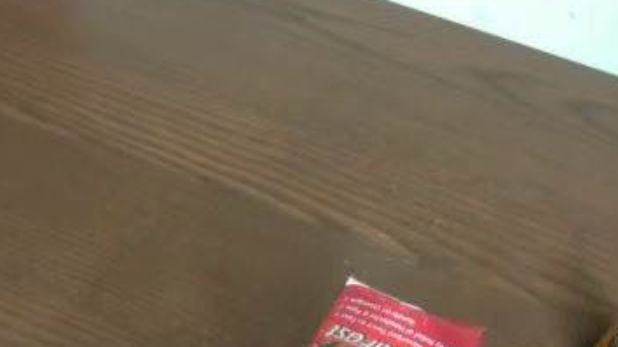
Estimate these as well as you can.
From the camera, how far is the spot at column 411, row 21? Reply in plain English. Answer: From the lens, the spot at column 411, row 21 is about 0.578 m away.
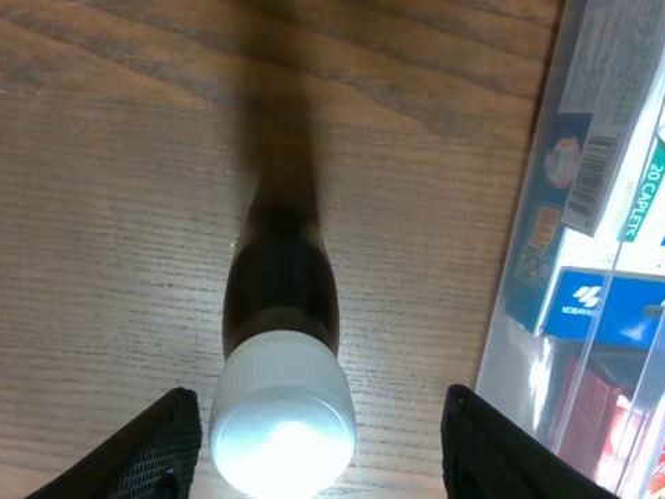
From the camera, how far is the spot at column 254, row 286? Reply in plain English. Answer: From the lens, the spot at column 254, row 286 is about 0.122 m away.
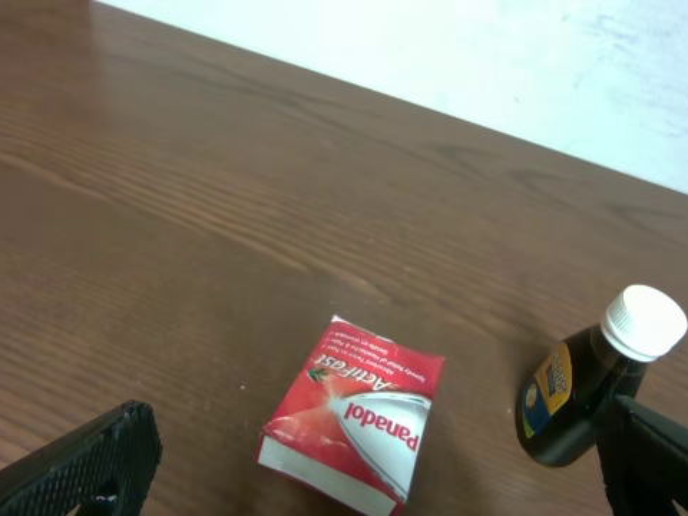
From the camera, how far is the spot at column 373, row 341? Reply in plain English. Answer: From the lens, the spot at column 373, row 341 is about 0.257 m away.
